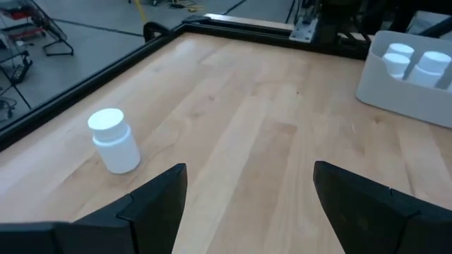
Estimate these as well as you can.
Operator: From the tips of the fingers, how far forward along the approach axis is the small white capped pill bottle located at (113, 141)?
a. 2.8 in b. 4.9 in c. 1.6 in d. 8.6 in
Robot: b
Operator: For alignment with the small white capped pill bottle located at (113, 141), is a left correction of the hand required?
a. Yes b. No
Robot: a
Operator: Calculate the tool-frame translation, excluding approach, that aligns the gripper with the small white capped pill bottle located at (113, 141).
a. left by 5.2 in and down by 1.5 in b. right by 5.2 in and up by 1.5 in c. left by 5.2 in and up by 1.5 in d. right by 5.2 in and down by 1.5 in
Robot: a
